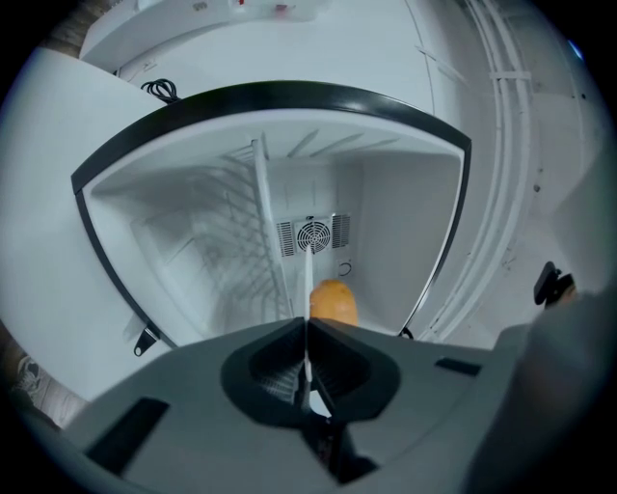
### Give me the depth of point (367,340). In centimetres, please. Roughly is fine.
7 cm.

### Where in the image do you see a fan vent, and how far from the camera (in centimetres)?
(313,234), 33 cm

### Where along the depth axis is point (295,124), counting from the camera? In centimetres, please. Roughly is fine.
8 cm.

